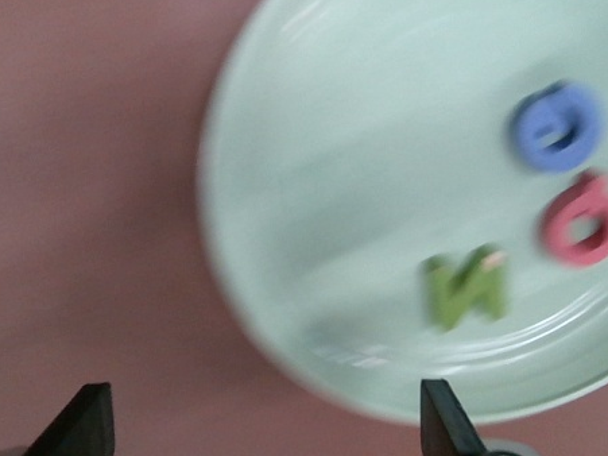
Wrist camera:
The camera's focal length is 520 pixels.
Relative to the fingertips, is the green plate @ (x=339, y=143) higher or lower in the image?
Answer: In the image, the green plate @ (x=339, y=143) appears higher than the fingertips.
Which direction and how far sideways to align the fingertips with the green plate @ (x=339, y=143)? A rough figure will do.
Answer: I'd say 25 millimetres right.
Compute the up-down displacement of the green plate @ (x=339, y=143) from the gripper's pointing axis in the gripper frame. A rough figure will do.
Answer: You need 76 millimetres up.
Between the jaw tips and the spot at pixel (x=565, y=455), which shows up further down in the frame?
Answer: In the frame, the spot at pixel (x=565, y=455) appears further down.
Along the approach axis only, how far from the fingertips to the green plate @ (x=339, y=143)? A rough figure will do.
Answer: 35 millimetres along the approach axis.
